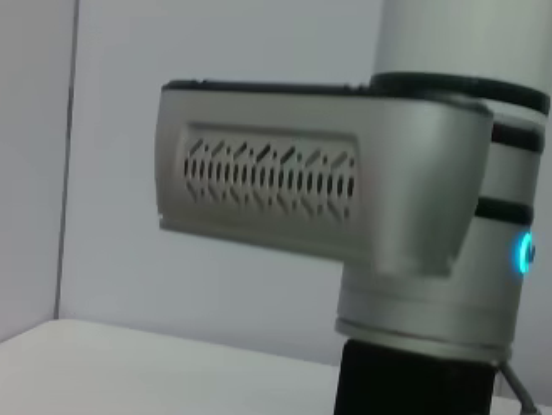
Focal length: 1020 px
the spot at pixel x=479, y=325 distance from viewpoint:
32.7 cm.
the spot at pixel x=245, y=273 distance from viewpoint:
86.6 cm.
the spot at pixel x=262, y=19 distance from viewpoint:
83.5 cm.
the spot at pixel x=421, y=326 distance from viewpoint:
32.5 cm.
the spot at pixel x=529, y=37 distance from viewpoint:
33.4 cm.
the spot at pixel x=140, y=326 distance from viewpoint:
89.2 cm.
